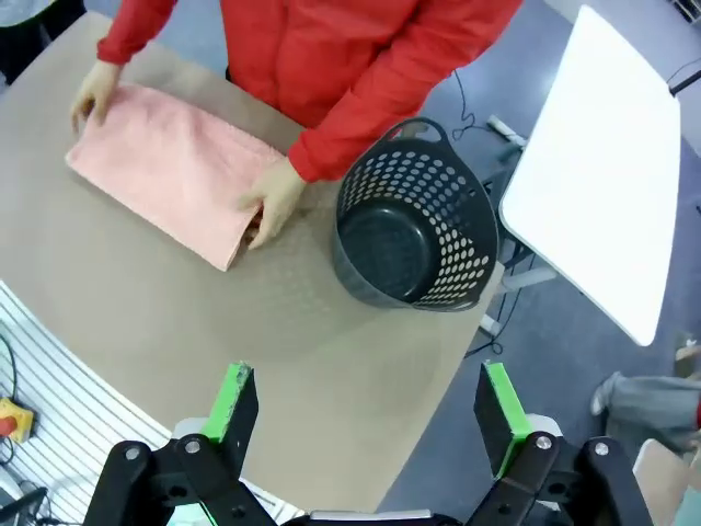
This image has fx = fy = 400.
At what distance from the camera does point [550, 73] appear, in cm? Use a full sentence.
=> The distance between the lens and point [550, 73] is 225 cm.
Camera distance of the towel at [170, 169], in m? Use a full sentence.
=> From the viewpoint of this photo, the towel at [170, 169] is 0.64 m away.
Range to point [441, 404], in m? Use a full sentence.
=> The depth of point [441, 404] is 1.64 m.
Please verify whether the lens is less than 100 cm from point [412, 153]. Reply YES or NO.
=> YES
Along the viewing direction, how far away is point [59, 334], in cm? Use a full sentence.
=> The distance between the lens and point [59, 334] is 57 cm.
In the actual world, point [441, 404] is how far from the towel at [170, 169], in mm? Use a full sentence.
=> Measured point to point, point [441, 404] and the towel at [170, 169] are 1457 mm apart.
